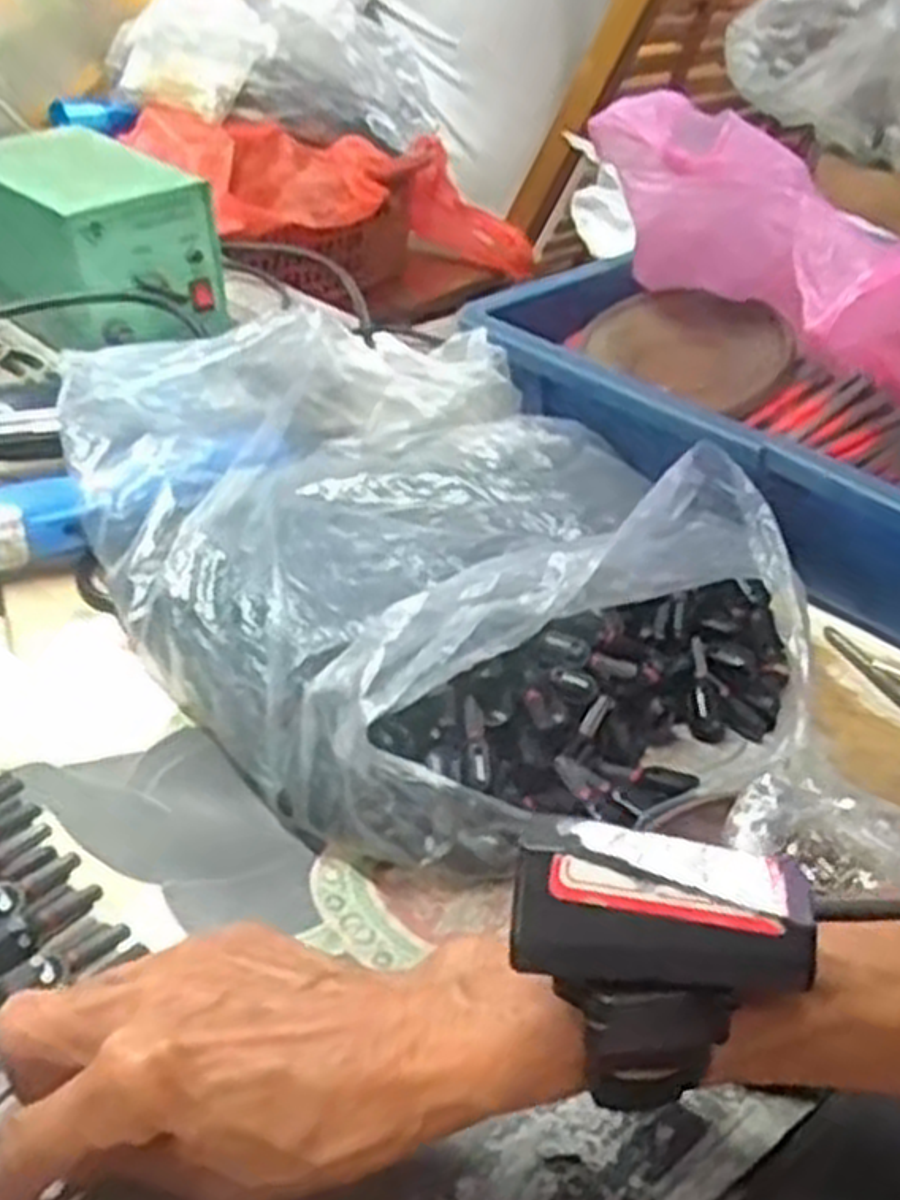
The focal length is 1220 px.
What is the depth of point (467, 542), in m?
0.509
